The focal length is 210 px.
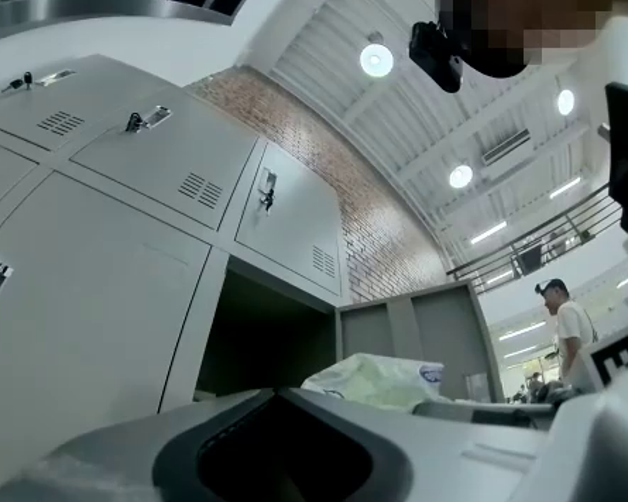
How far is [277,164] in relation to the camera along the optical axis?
1.856ft

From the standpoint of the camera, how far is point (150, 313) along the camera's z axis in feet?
0.593

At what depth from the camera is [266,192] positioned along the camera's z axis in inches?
17.96

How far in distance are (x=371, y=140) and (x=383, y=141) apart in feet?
0.792

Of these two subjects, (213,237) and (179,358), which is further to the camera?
(213,237)

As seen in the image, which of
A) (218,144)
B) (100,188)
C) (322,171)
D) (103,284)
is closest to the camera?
(103,284)

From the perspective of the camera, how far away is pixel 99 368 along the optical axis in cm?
11.7

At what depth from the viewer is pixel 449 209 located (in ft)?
16.990

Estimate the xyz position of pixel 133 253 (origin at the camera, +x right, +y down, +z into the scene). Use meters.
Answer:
(-0.212, -0.003, 0.197)

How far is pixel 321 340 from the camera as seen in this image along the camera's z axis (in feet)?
1.361

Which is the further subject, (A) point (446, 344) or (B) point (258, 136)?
(B) point (258, 136)

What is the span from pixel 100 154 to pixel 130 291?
0.239 meters

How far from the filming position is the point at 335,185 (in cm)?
203.4

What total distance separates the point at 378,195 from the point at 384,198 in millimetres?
233

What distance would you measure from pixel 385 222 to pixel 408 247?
541 mm

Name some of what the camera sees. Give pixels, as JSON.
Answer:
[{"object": "bag", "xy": [374, 377]}, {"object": "person", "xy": [573, 332]}]

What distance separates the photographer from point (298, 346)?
1.496ft

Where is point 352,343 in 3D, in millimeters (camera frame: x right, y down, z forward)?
(75, 168, 377)
